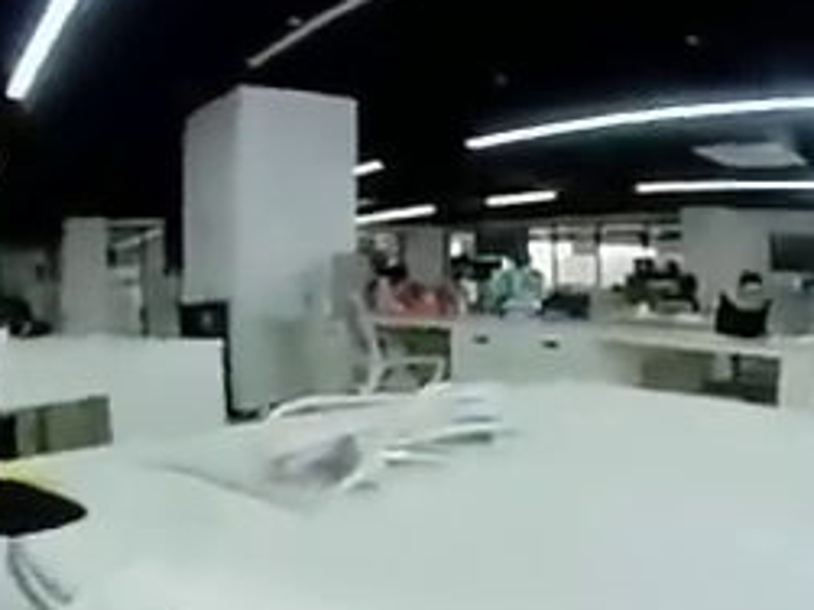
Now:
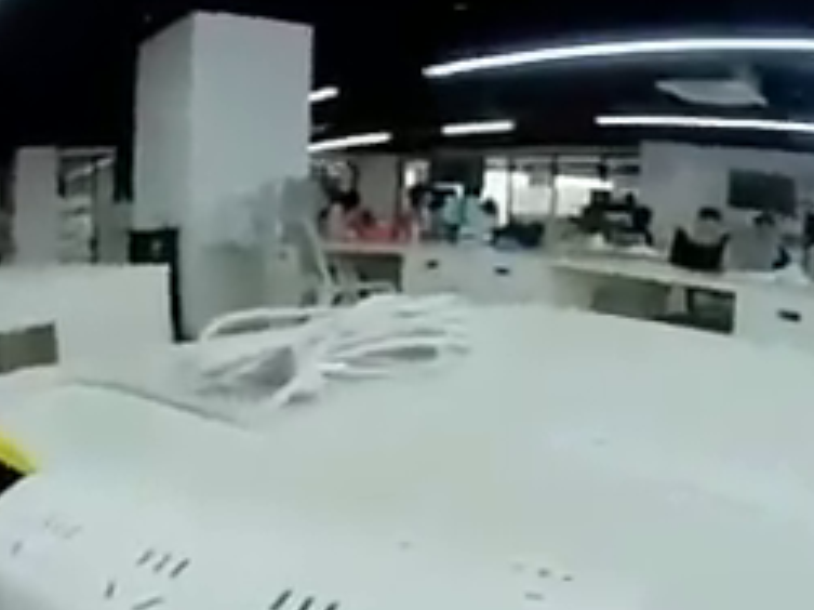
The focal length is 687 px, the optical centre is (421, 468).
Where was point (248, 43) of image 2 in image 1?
[293, 117]
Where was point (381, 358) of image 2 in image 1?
[441, 444]
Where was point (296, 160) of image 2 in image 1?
[344, 234]
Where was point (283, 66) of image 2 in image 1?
[329, 140]
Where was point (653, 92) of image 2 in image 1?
[691, 158]
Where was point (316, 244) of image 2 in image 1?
[365, 319]
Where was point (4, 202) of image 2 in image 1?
[55, 272]
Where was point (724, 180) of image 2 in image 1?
[765, 243]
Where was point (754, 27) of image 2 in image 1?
[786, 87]
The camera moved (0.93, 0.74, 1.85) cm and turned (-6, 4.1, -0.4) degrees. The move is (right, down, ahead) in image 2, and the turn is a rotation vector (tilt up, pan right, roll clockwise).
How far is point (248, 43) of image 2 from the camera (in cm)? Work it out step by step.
In image 1: (293, 117)
Lens distortion: too large to triangulate
Depth by eye ≈ 395.6 cm
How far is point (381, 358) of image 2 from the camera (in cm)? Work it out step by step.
In image 1: (441, 444)
Lens distortion: small
Without the rotation = (441, 444) rotated by (6, -4.1, 0.4) degrees = (392, 371)
Shift in y = 371 - 358 = 13 px
Pixels from centre = 371 - 468 = -97 px
Depth = (focal length * move down - pixels from centre * move ahead) / shift = (687 * 0.74 - (-97) * 1.85) / 13 = (508.38 - (-179.45)) / 13 = 687.83 / 13 = 52.9 cm
